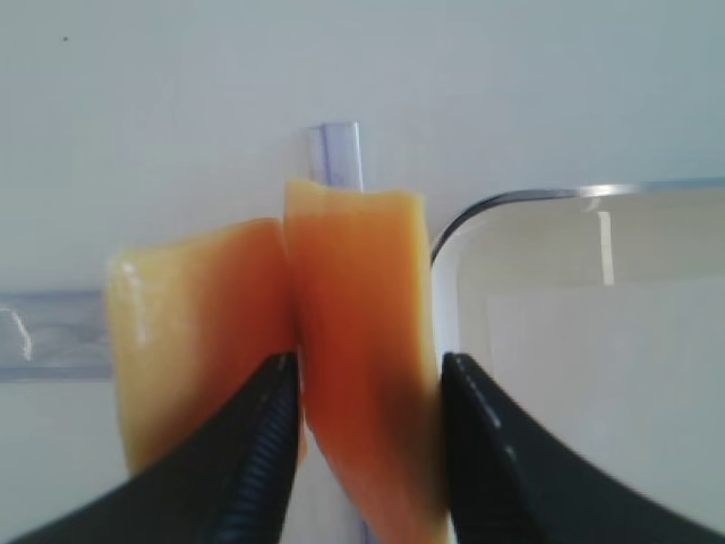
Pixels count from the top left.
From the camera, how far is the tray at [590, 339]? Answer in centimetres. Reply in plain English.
The photo places the tray at [590, 339] at a depth of 18.2 cm.
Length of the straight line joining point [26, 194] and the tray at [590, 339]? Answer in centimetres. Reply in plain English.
The vector from point [26, 194] to the tray at [590, 339] has a length of 20.5 cm.
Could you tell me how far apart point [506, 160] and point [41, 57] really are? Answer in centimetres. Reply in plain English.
The vector from point [506, 160] to point [41, 57] has a length of 16.2 cm.
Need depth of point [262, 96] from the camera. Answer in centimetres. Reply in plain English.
The photo places point [262, 96] at a depth of 18.2 cm.
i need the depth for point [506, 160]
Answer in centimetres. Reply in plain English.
Point [506, 160] sits 17.3 cm from the camera.
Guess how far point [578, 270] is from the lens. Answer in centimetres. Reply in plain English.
Along the camera's viewing axis, point [578, 270] is 17.8 cm out.
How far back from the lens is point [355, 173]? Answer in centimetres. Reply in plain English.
The z-distance from the camera to point [355, 173] is 18.2 cm.
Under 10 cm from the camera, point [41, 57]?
No
